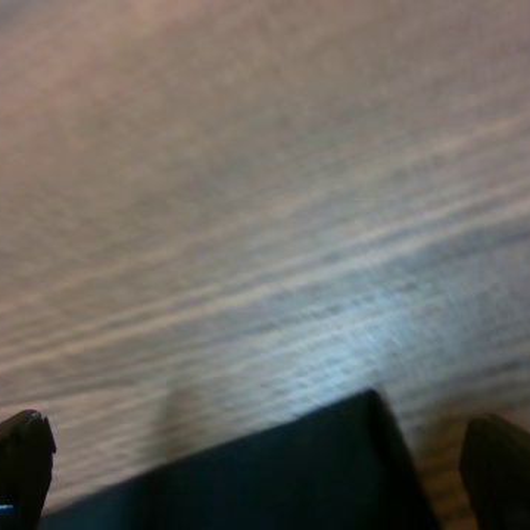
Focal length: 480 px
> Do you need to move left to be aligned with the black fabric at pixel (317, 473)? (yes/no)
no
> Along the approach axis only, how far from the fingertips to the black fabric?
around 1.7 cm
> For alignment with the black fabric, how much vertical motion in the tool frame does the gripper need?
down: 2.9 cm
